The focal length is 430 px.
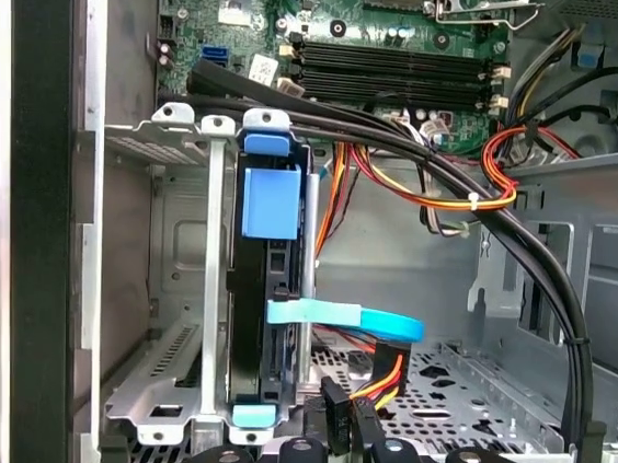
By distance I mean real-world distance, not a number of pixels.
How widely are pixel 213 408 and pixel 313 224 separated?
0.276 feet

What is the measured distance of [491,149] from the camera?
28.6 centimetres

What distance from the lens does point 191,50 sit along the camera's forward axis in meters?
0.295

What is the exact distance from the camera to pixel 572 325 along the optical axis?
0.204m

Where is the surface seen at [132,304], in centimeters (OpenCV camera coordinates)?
(-10.5, 4.4, 25.7)

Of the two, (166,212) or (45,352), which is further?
(166,212)

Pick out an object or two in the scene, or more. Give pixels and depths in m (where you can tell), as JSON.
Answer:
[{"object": "disk", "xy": [249, 326], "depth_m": 0.172}, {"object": "light blue flat cable", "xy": [347, 316]}]

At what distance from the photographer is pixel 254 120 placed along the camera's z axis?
16.2cm

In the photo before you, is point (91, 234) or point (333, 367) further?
point (333, 367)

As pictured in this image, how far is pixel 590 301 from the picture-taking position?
220 mm

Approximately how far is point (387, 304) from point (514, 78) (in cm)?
19.6

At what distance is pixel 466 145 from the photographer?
1.038 feet

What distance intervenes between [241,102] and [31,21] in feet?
0.352

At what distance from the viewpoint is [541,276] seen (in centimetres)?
21.6

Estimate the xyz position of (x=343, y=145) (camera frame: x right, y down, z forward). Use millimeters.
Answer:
(20, -50, 253)

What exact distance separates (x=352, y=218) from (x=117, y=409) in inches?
8.20

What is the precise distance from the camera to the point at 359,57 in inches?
11.83

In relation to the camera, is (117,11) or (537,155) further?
(537,155)
